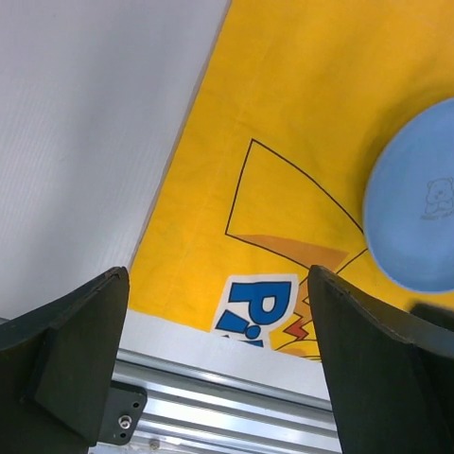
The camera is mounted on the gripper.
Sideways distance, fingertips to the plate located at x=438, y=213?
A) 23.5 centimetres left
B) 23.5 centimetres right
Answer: B
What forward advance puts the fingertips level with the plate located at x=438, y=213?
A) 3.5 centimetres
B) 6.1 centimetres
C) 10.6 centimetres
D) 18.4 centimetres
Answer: D
